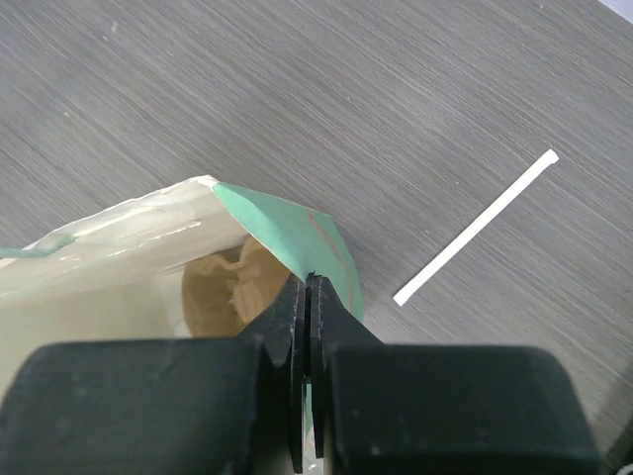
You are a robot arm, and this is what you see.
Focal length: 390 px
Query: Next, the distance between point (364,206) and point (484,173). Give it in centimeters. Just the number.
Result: 14
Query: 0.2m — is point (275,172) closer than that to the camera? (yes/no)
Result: No
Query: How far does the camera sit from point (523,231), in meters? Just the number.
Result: 0.42
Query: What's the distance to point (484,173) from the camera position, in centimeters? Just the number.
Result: 43
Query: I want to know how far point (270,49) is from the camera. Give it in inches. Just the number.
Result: 18
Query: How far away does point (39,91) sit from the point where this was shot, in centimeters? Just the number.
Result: 46
